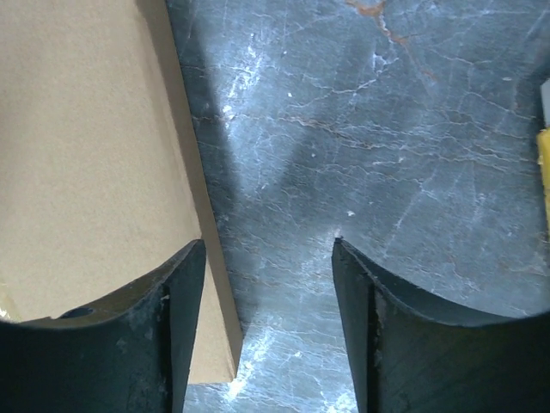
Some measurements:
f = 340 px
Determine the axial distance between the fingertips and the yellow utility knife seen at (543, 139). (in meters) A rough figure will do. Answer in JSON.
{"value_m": 0.02}
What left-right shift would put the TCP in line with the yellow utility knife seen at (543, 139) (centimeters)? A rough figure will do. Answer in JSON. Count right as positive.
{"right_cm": 11}
